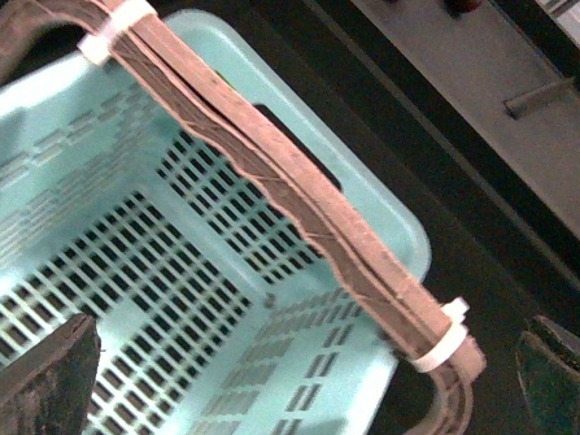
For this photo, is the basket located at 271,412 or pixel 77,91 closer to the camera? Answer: Pixel 77,91, by the look of it.
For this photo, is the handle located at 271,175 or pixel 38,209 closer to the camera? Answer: The handle located at 271,175, by the look of it.
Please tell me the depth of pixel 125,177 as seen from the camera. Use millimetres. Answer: Looks like 496 mm.
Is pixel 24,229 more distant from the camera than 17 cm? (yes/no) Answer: Yes
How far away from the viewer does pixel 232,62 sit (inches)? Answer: Close to 15.5 in.
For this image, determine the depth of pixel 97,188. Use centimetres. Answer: Estimated at 45.7 cm.
